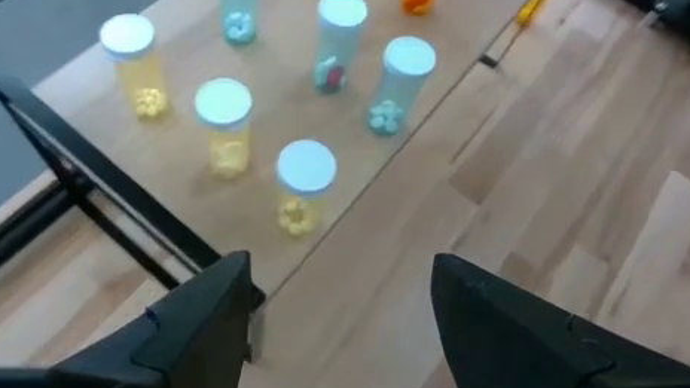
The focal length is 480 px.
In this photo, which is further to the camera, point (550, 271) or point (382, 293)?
point (550, 271)

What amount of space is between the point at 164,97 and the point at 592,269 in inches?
15.53

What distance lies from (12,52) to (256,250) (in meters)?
1.635

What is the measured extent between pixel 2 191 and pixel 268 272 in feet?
4.457

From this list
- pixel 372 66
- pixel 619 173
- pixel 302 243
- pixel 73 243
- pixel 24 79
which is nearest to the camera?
pixel 302 243

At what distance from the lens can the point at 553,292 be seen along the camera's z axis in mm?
438

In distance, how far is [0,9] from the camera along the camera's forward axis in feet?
4.954

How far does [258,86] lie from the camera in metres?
0.307

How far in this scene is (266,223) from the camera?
0.878ft

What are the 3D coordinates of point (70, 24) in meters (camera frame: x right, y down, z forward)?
(-0.919, -0.568, 1.530)

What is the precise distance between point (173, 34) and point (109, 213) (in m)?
0.171

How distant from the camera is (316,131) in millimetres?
299

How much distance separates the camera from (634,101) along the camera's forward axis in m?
0.553

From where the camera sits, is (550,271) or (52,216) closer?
(52,216)

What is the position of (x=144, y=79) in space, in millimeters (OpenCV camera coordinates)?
(-110, -63, 256)

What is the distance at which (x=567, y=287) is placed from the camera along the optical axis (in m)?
0.441

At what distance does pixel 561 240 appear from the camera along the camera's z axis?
46.2 centimetres

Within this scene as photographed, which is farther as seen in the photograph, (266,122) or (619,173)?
(619,173)

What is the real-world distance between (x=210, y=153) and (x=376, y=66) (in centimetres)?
13.4

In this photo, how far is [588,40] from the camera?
23.08 inches

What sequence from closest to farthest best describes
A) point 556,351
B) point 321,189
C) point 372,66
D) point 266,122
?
point 556,351
point 321,189
point 266,122
point 372,66

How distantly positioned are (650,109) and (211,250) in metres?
0.529

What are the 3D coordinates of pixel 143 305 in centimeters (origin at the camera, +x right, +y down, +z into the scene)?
(-16.4, 9.0, 37.7)
